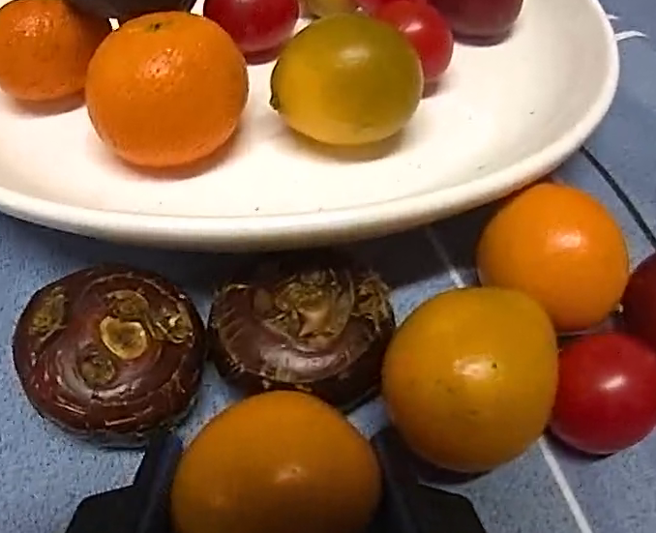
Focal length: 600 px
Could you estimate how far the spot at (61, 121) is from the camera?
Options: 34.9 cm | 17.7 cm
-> 17.7 cm
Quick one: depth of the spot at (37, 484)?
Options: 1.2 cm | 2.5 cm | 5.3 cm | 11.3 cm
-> 11.3 cm
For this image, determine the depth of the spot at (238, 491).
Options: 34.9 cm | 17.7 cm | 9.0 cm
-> 9.0 cm
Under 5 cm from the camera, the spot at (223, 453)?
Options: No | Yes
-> No
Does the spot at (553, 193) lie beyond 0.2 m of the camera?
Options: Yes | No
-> No
